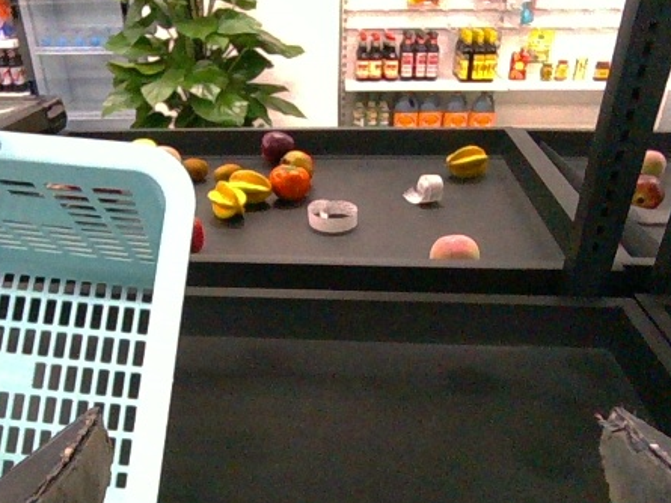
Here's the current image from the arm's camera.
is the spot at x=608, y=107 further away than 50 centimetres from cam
yes
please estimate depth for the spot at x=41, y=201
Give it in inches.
Estimated at 14.2 inches.
